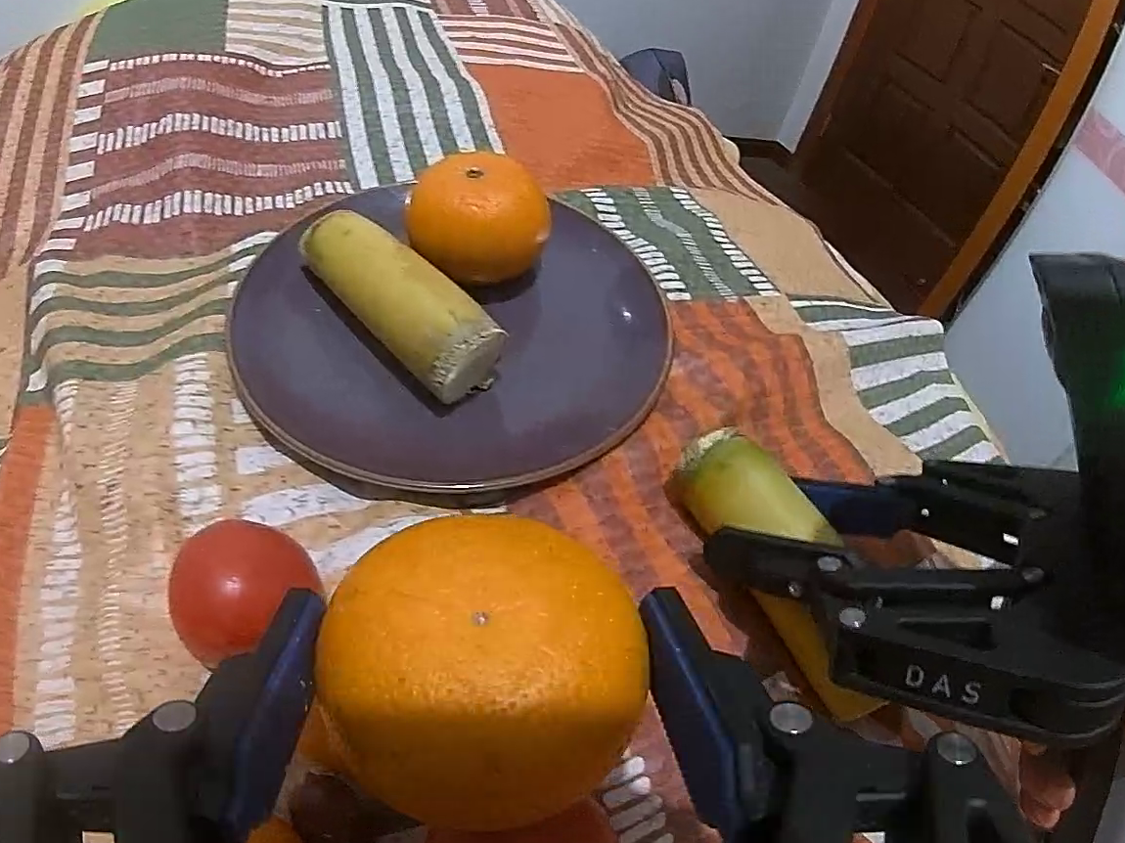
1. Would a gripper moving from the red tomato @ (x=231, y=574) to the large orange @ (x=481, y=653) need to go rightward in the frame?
yes
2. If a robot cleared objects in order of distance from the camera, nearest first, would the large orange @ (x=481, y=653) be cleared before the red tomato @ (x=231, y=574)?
yes
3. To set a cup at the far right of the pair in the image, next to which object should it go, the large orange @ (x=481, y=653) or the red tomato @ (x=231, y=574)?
the large orange
